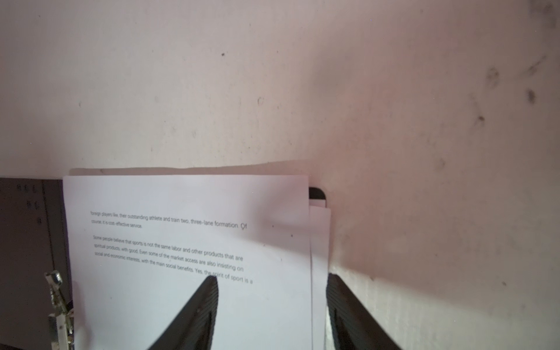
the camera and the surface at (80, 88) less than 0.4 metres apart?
Yes

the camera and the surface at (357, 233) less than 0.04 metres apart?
No

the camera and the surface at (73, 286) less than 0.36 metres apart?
Yes

